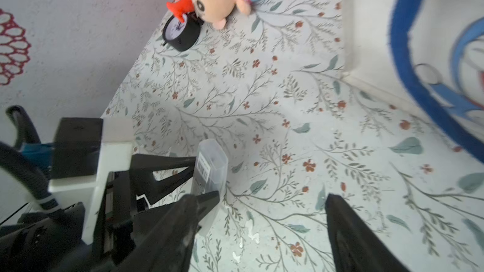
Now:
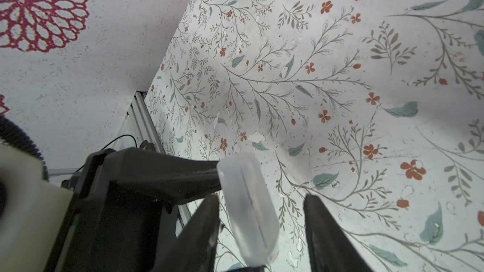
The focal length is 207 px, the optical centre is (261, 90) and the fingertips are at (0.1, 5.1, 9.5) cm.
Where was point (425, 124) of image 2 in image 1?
[314, 136]
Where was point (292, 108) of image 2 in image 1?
[233, 136]
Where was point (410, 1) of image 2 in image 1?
[302, 63]
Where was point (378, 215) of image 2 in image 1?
[292, 201]
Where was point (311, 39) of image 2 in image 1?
[246, 85]
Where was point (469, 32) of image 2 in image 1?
[330, 81]
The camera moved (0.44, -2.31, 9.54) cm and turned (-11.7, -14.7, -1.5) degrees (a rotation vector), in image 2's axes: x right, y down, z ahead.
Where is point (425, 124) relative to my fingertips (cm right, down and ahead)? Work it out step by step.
In image 1: (314, 136)
Lens distortion: small
Corrected for the turn = (314, 136) rotated by (11.7, 14.7, 1.5) degrees = (373, 97)
Disparity in x = 373 - 425 = -52 px
Pixels from centre = 373 - 261 = 112 px
Depth = (focal length · move right - pixels from centre · move ahead) / disparity = (207 · 0.44 - 112 · 9.54) / (-52) = (91.08 - 1068.48) / (-52) = -977.4 / (-52) = 18.8 cm
Right of the camera ≈ 15.0 cm
Down from the camera ≈ 2.9 cm
Offset = (right, down, depth) - fingertips = (15.0, 2.9, 18.8) - (0.1, 5.1, 9.5) = (14.9, -2.2, 9.3) cm
If I closed now, would that point be between the fingertips? no
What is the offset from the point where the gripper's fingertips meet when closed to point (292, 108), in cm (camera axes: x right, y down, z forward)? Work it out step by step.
In image 1: (233, 136)
Lens distortion: small, but non-square pixels can throw off triangulation
Depth by eye ≈ 27.8 cm
Right of the camera ≈ 4.1 cm
Down from the camera ≈ 2.2 cm
Offset = (right, down, depth) - fingertips = (4.1, 2.2, 27.8) - (0.1, 5.1, 9.5) = (4.0, -2.9, 18.3) cm
If I closed now, would that point be between the fingertips? no
